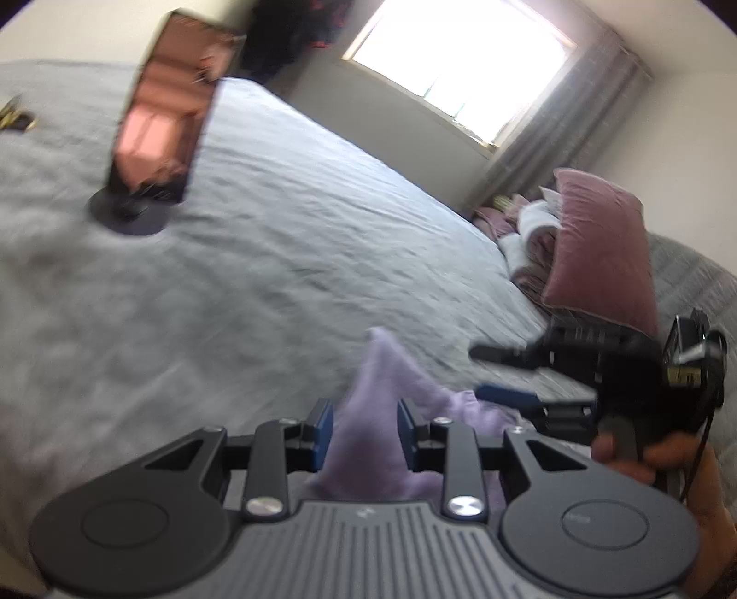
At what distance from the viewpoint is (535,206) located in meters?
1.374

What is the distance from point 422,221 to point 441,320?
556 millimetres

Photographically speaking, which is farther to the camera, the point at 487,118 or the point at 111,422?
the point at 487,118

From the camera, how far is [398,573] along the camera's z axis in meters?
0.043

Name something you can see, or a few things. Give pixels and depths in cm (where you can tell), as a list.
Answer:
- pink pillow (599,249): 87.2 cm
- bright window (460,61)
- round stand (129,216): 25.2 cm
- lilac garment (383,369)

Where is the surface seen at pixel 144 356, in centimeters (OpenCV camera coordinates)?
(-12.8, 1.9, 16.9)

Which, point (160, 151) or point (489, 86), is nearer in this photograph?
point (160, 151)

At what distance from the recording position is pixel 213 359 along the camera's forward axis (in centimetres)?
20.2

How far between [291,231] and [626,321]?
98.4 cm

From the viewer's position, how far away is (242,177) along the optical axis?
17.65 inches

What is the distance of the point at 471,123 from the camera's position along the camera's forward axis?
2.352 metres

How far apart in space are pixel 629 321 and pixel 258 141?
3.649 ft

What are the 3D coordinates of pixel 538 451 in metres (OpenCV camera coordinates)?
(0.048, 0.035, 0.083)

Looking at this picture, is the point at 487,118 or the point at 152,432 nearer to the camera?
the point at 152,432

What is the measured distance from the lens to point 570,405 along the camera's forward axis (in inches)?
9.20

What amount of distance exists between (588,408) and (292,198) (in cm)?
46.9

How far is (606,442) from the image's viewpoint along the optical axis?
16.7cm

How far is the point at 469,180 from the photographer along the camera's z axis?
2.416 m
